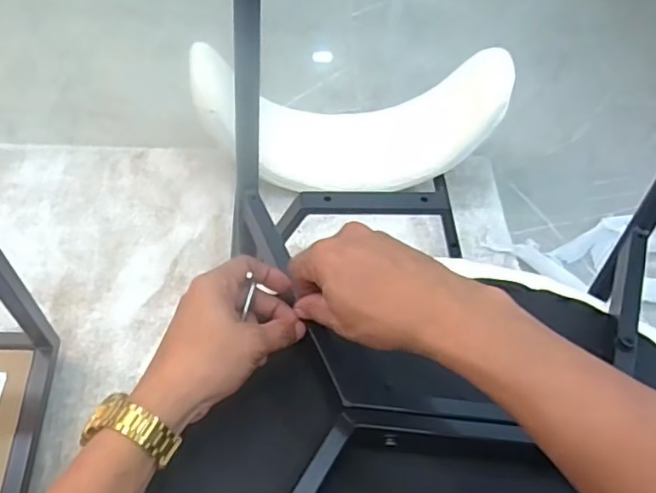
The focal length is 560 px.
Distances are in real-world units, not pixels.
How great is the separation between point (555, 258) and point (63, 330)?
0.869 meters

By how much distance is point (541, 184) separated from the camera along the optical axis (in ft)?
3.922

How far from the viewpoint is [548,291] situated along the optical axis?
21.25 inches

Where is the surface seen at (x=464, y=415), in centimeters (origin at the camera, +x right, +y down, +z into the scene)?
(9.4, 11.7, 39.1)

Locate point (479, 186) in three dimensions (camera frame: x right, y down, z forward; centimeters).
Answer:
(29.5, -11.6, 115.2)

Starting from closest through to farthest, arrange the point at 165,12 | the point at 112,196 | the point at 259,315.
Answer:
the point at 259,315 → the point at 112,196 → the point at 165,12

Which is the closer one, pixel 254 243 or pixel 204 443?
pixel 204 443

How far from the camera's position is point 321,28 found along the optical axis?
57.17 inches

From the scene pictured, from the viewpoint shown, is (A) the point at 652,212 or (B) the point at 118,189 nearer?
(A) the point at 652,212

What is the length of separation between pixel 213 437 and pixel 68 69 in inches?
43.42

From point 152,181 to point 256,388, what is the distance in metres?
0.737

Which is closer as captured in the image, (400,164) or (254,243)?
(254,243)

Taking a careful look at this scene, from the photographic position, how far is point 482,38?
1563mm

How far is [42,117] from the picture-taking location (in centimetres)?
115.8

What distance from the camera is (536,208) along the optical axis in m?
1.162

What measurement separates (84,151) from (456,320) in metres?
0.974

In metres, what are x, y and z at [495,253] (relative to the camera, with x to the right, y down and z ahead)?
(0.303, 0.015, 1.059)

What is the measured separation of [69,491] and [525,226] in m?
0.993

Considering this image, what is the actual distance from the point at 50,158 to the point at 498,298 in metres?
0.991

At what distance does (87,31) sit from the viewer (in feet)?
4.230

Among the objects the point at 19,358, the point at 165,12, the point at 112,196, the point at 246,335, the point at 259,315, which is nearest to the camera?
the point at 246,335

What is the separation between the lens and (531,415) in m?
0.297

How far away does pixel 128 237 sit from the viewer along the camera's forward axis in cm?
99.0
